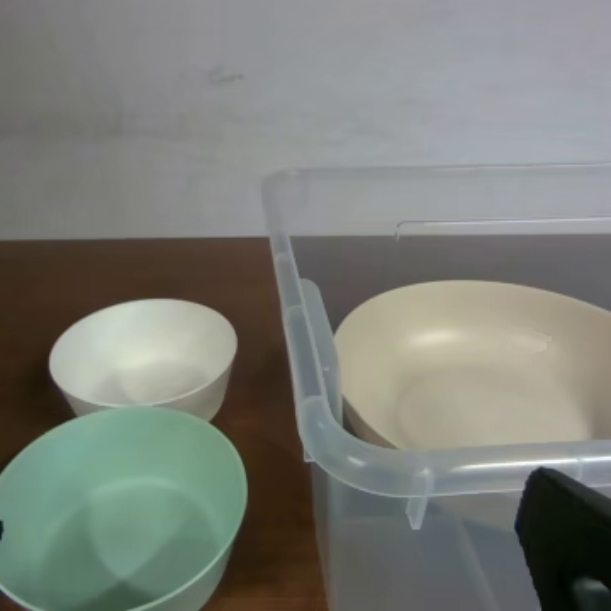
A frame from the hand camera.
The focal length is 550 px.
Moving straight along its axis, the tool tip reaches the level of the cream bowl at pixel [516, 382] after 25 cm.
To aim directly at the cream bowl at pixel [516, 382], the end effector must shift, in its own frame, down.
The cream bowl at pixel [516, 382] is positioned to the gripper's right.
